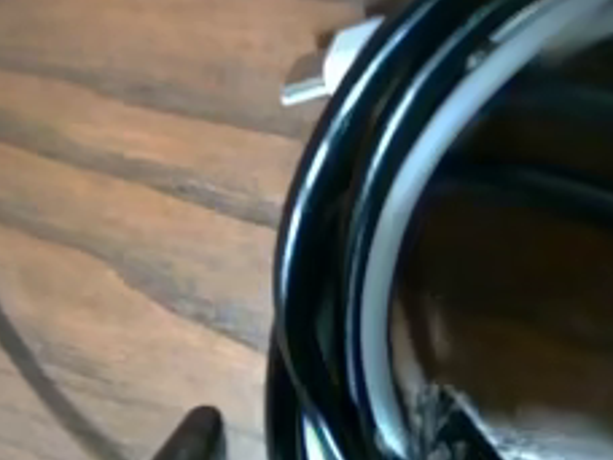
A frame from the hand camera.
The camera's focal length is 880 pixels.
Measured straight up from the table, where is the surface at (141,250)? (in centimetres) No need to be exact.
0 cm
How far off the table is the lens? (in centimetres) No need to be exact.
9 cm
